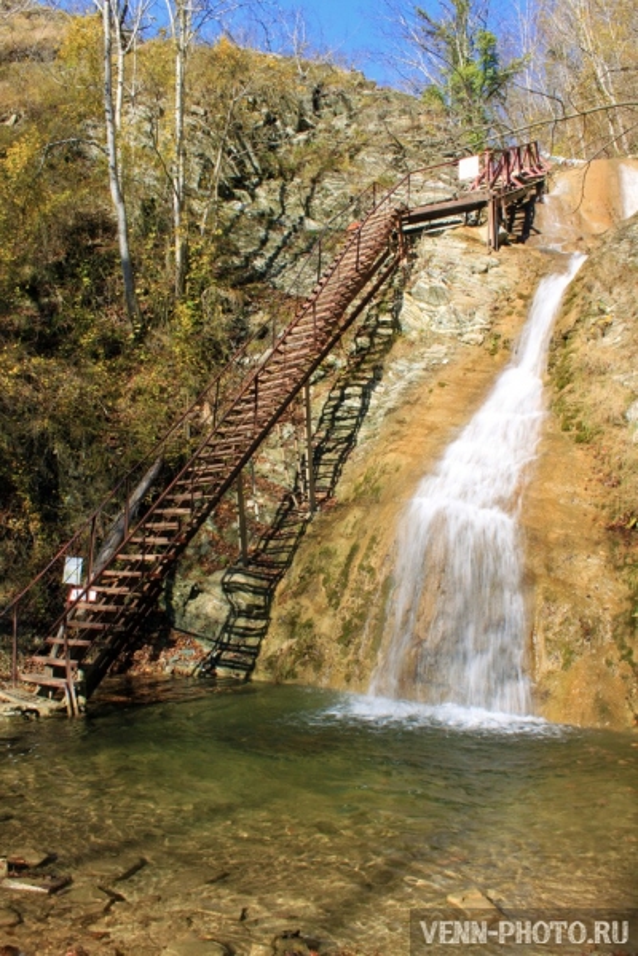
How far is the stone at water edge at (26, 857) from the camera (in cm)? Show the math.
Edges: (6, 860), (51, 855)
Real size: about 36.5 cm
Apparent size = sqrt((51 - 6)^2 + (860 - 855)^2) = 45 px
Focal length: about 760 px
Distance = focal length * real size / apparent size = 760 * 36.5 / 45 = 616.4 cm
